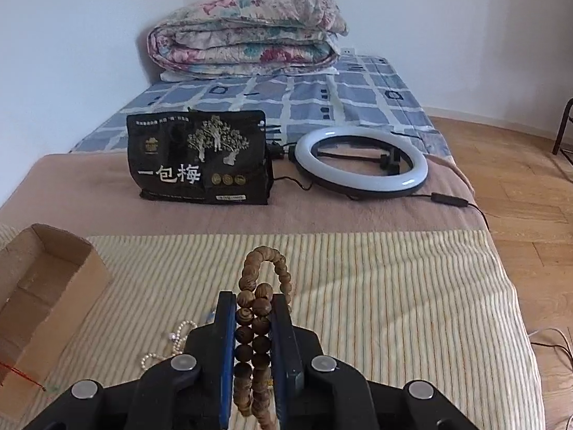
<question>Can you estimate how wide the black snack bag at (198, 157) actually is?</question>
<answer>roughly 5.8 in</answer>
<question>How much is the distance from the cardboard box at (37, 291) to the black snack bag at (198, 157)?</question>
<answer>roughly 12.9 in</answer>
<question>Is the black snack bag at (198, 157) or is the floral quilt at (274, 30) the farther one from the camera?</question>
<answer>the floral quilt</answer>
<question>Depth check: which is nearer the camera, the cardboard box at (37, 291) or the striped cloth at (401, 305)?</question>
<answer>the striped cloth</answer>
